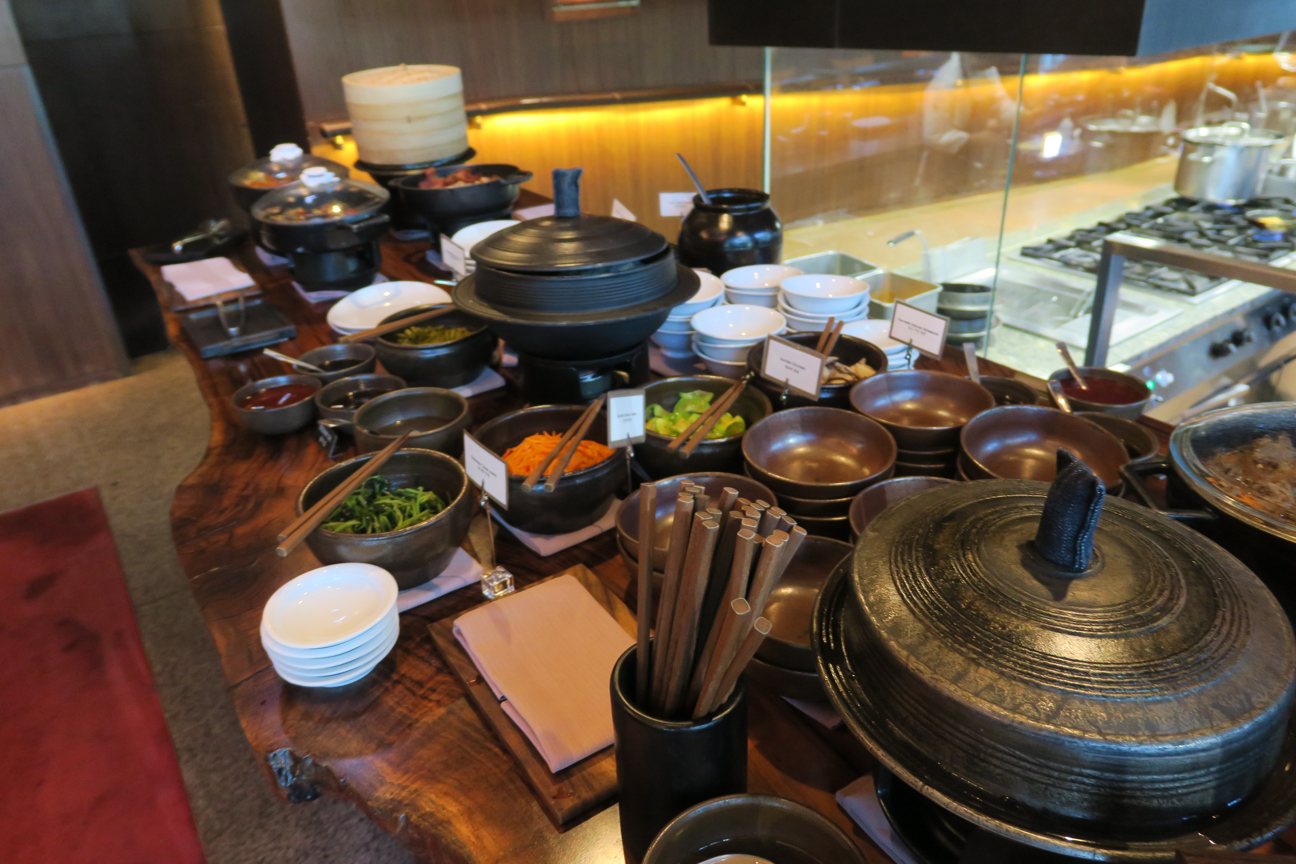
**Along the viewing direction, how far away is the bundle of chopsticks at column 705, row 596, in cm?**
approximately 60 cm

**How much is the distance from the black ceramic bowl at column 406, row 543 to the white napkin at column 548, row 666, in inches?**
approximately 7 in

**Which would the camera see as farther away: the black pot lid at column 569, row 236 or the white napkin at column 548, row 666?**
the black pot lid

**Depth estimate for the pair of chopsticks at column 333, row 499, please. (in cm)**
approximately 90 cm

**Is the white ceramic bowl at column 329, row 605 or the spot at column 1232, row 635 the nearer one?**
the spot at column 1232, row 635

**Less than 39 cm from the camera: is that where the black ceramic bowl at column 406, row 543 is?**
no

